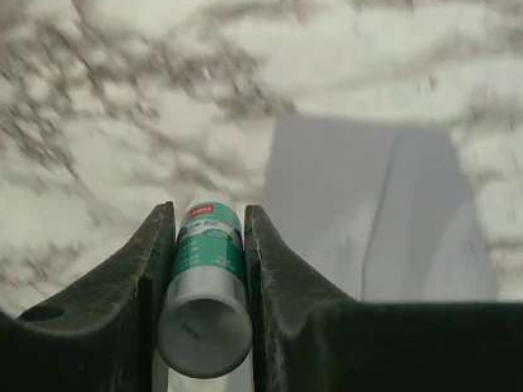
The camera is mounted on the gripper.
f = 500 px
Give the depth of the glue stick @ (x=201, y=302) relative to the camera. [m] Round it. 0.10
